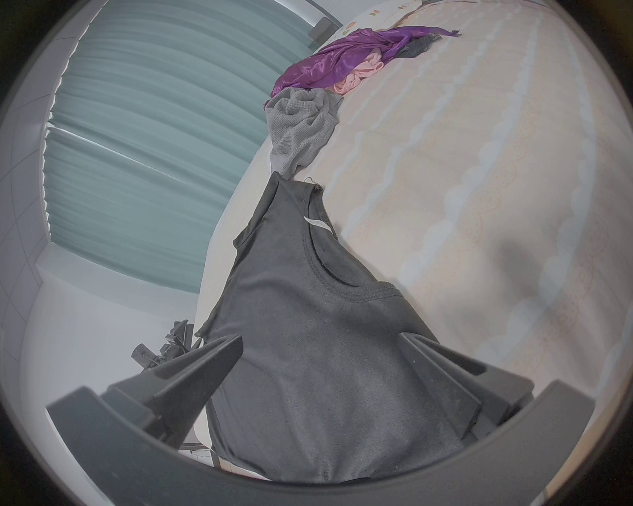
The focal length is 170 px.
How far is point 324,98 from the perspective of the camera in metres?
0.28

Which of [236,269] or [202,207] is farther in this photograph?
[202,207]

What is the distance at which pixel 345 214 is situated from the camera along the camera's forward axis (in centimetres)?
18.3

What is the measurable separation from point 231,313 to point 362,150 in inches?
15.28

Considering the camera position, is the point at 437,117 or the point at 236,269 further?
the point at 236,269

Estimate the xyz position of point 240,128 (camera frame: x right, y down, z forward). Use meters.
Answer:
(-0.625, -1.025, 1.139)

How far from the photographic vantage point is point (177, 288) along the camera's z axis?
81.68 inches

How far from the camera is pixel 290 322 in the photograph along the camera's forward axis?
0.615 ft

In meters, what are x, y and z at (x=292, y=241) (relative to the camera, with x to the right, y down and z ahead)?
(-0.033, -0.015, 0.237)

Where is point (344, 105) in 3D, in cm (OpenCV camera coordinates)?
(5.8, -30.8, 28.6)

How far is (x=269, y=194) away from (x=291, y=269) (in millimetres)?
178

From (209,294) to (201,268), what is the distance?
1.73 meters

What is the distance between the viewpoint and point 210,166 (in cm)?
125.5

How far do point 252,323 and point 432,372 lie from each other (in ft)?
0.86

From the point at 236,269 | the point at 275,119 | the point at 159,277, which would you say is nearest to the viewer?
the point at 275,119

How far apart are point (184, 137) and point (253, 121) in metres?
0.59

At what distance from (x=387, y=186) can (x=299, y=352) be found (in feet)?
0.62

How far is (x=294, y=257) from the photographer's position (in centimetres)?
22.1

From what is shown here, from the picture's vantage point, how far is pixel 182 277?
6.544ft

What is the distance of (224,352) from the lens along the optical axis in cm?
7.2

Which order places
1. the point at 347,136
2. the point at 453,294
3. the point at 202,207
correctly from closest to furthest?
the point at 453,294 → the point at 347,136 → the point at 202,207

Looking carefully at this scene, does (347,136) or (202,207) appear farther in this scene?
(202,207)

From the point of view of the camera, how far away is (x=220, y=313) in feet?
1.31
